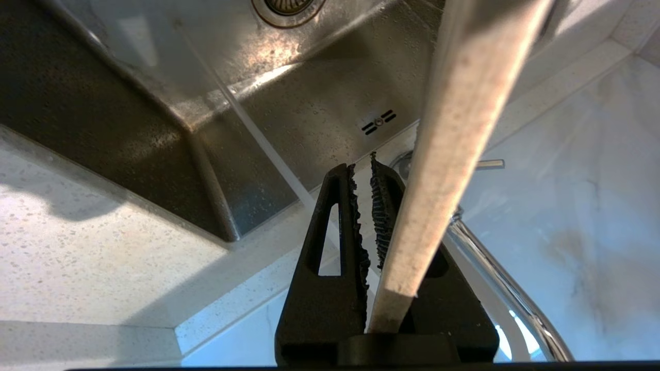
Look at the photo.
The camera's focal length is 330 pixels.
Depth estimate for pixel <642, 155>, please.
46.7 centimetres
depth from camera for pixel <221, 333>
48.6 centimetres
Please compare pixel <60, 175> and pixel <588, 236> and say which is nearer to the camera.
pixel <60, 175>
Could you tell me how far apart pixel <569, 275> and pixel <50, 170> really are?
55.8 centimetres
